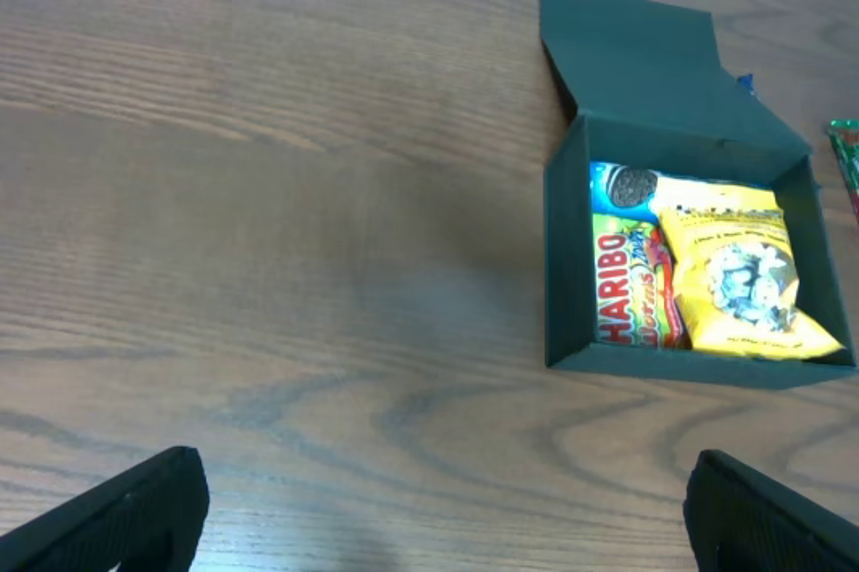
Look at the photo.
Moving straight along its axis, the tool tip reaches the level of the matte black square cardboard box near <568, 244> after 30.3 cm.
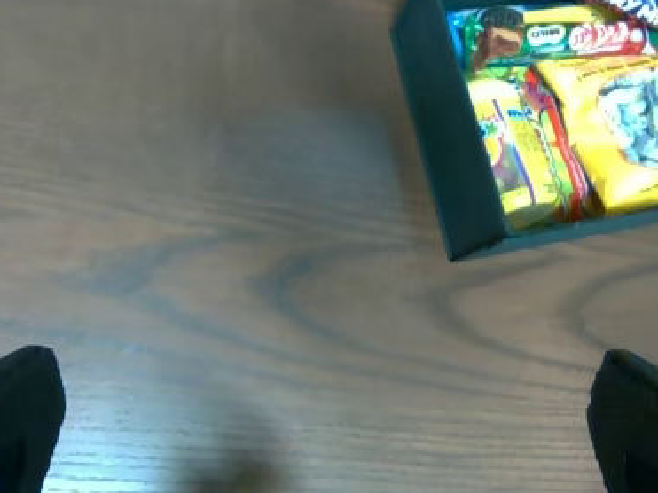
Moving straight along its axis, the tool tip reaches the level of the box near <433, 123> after 29.3 cm.
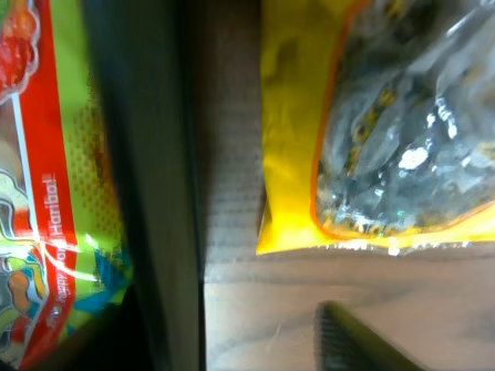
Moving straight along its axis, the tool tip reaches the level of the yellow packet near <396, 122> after 1.3 cm.
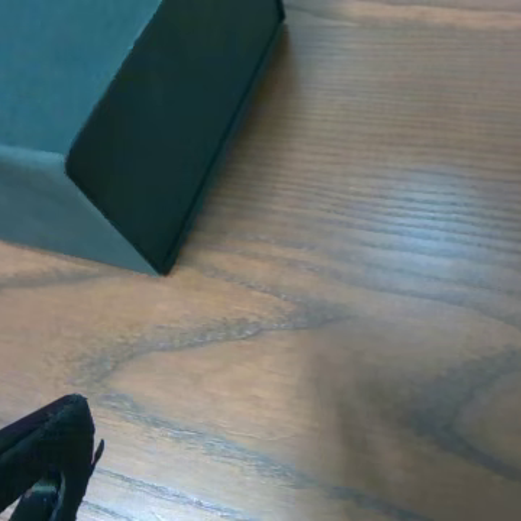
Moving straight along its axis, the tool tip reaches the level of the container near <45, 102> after 9.1 cm.
